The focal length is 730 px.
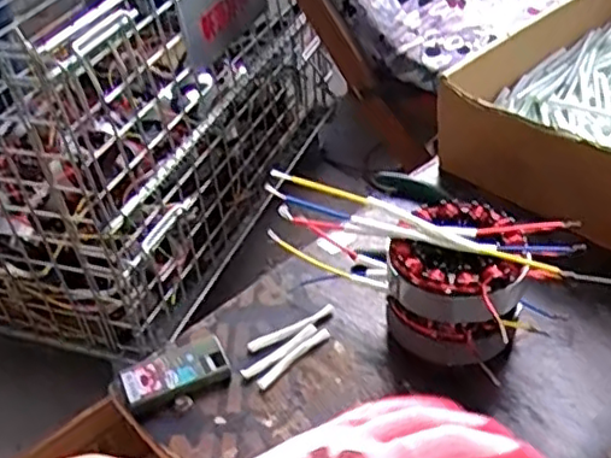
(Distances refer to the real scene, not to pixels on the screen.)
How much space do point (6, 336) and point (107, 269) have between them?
1.018ft

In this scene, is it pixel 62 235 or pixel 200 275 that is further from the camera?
pixel 200 275

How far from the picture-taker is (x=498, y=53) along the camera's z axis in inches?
24.67

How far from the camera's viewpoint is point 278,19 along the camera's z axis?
126.9cm

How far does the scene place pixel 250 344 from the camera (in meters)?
0.495

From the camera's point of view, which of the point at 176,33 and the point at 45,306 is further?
the point at 45,306

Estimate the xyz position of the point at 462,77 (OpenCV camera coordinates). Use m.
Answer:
(0.129, -0.125, 0.596)

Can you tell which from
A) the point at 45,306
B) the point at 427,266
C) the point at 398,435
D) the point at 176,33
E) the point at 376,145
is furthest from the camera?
the point at 376,145

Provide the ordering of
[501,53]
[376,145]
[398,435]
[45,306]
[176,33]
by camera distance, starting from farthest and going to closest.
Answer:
[376,145] → [45,306] → [176,33] → [501,53] → [398,435]

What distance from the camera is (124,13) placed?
2.957 feet

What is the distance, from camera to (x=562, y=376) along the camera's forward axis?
457mm

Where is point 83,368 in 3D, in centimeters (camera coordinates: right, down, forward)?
(-35.9, 22.6, 119.0)

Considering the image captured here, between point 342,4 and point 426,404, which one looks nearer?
point 426,404

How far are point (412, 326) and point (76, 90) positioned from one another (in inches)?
22.10

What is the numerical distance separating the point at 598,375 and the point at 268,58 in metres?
0.945

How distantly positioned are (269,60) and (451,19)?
0.322 m

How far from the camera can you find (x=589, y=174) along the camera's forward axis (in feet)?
1.682

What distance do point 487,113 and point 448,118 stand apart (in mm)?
40

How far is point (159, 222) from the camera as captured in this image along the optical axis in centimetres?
104.4

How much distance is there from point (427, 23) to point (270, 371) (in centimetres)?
85.5

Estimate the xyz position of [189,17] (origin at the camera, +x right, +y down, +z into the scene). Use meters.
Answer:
(-0.164, -0.301, 1.041)

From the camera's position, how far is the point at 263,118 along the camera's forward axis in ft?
4.338

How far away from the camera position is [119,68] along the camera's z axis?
916 millimetres
